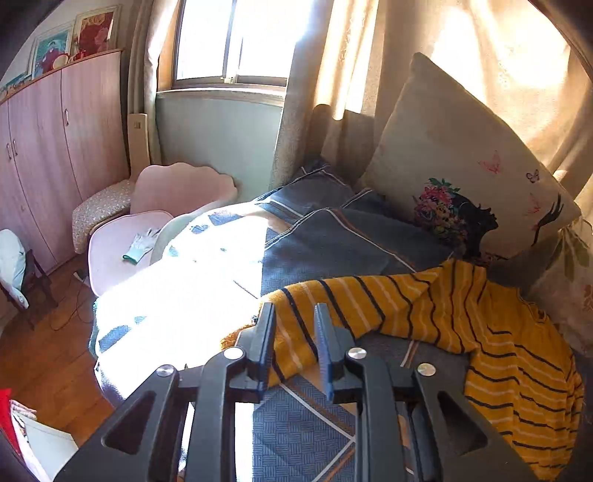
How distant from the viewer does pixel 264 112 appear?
58.6cm

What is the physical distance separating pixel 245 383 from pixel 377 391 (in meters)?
0.043

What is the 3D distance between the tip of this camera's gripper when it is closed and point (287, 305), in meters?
0.093

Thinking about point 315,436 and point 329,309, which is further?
point 329,309

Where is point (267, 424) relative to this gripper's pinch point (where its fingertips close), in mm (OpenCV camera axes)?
(-24, 117, 23)

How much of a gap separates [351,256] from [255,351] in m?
0.254

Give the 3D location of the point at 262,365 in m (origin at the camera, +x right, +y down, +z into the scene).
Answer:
(-0.012, 0.042, 0.074)

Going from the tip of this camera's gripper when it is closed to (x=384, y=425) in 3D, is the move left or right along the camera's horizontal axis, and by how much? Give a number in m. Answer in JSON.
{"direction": "right", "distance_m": 0.024}

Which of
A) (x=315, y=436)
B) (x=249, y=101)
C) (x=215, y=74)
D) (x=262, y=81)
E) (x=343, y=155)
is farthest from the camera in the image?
(x=215, y=74)

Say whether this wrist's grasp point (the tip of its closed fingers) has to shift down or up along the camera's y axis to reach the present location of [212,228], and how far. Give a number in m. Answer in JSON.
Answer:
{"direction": "up", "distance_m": 0.066}

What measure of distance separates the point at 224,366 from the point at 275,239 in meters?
0.256

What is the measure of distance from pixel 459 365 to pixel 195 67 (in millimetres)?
1368

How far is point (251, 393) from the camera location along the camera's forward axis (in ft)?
0.213

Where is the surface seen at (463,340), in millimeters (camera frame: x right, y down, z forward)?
(220, 120, 222)

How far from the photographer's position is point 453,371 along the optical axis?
20.1cm

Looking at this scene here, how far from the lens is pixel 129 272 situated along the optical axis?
0.582m

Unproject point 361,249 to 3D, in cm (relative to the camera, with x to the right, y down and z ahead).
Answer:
(9.5, 0.0, 32.0)

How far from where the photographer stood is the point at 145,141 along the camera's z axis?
0.886 meters

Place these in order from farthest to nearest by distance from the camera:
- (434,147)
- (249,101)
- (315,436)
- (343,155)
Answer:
(249,101) → (343,155) → (434,147) → (315,436)

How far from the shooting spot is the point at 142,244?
2.197 ft

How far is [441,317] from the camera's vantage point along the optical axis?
0.819 ft

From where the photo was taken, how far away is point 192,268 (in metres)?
0.266

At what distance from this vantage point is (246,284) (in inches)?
10.46

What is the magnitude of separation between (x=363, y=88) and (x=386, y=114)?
0.083m

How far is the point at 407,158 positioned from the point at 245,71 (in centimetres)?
75.6

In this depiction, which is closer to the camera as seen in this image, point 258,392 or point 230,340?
point 258,392

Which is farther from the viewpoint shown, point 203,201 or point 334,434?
point 203,201
